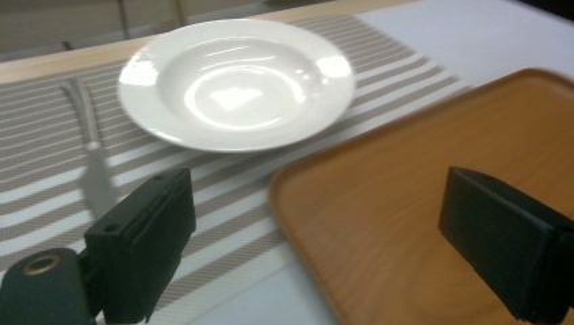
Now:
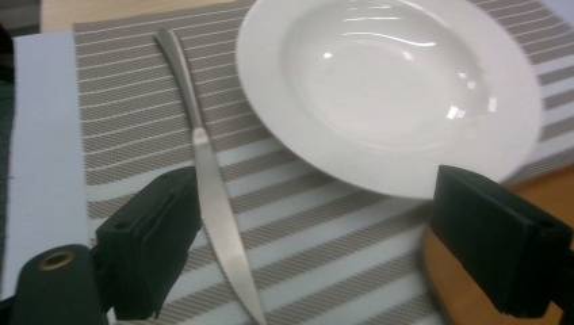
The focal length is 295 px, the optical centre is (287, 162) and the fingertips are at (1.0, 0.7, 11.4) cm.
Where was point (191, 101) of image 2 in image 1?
[88, 124]
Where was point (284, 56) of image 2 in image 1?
[160, 83]
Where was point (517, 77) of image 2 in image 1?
[336, 63]
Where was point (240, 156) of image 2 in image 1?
[128, 157]
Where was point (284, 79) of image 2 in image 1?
[162, 99]
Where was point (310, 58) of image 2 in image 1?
[185, 85]
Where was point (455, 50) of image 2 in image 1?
[289, 56]
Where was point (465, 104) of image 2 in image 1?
[304, 91]
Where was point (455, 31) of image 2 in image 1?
[284, 43]
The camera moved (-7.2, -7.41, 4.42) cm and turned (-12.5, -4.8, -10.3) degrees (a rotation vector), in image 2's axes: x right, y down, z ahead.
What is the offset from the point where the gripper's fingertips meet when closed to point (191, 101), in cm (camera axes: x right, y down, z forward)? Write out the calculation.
In image 1: (88, 124)
Lens distortion: small
Without the rotation = (88, 124) rotated by (12.5, 4.8, 10.3) degrees = (126, 25)
Shift in y = 25 - 101 = -76 px
Pixels from centre = 25 - 162 = -137 px
Depth = (focal length × move down - pixels from centre × move ahead) / shift = (295 × (-7.41) - (-137) × 4.42) / (-76) = (-2185.95 - (-605.54)) / (-76) = -1580.41 / (-76) = 20.8 cm
Right of the camera = (x - centre x) × depth / focal length = (191 - 287) × 20.8 / 295 = -6.8 cm
Down from the camera = (y - centre y) × depth / focal length = (101 - 162) × 20.8 / 295 = -4.3 cm
From the fingertips = (right, down, depth) - fingertips = (-6.8, -4.3, 20.8) - (1.0, 0.7, 11.4) = (-7.8, -5.0, 9.4) cm
Between the fingers? no
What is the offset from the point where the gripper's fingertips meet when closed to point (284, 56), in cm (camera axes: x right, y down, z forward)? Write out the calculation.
In image 1: (160, 83)
Lens distortion: small
Without the rotation = (160, 83) rotated by (12.5, 4.8, 10.3) degrees = (201, -9)
Shift in x = 201 - 284 = -83 px
Pixels from centre = 201 - 287 = -86 px
Depth = (focal length × move right - pixels from centre × move ahead) / shift = (295 × (-7.2) - (-86) × 4.42) / (-83) = (-2124 - (-380.12)) / (-83) = -1743.88 / (-83) = 21.0 cm
Right of the camera = (x - centre x) × depth / focal length = (284 - 287) × 21.0 / 295 = -0.2 cm
Down from the camera = (y - centre y) × depth / focal length = (56 - 162) × 21.0 / 295 = -7.5 cm
From the fingertips = (right, down, depth) - fingertips = (-0.2, -7.5, 21.0) - (1.0, 0.7, 11.4) = (-1.2, -8.2, 9.6) cm
Between the fingers? no
